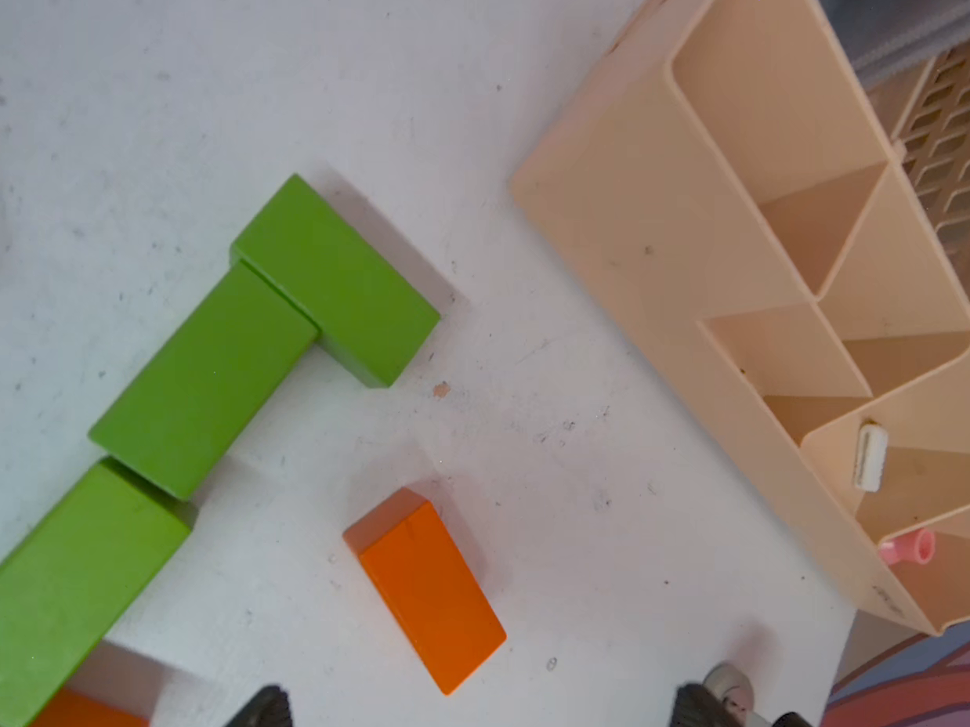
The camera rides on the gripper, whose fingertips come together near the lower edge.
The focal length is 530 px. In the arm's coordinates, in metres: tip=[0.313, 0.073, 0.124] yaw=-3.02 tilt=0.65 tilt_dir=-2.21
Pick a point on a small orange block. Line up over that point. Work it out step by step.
Small orange block: pixel (425, 588)
Where the gripper would land: (370, 575)
Gap right in the picture ≈ 0.019 m
Gap up in the picture ≈ -0.006 m
Picture right, in the arm's axes = (cos(yaw), sin(yaw)) = (cos(-3.02), sin(-3.02)) = (-0.993, -0.121)
Picture up, in the arm's axes = (-sin(yaw), cos(yaw)) = (0.121, -0.993)
Move = gap right × picture right + gap up × picture up = 0.019 × (-0.993, -0.121) + (-0.006) × (0.121, -0.993) = (-0.020, 0.004) m
Goal = tip + move = (0.313, 0.073) + (-0.020, 0.004) = (0.293, 0.077) m
Length of the move = √((-0.020)² + 0.004²) = 0.02040 m
Lined up to begin with (within 0.02 m)? 0.02040 ≥ 0.02, so no
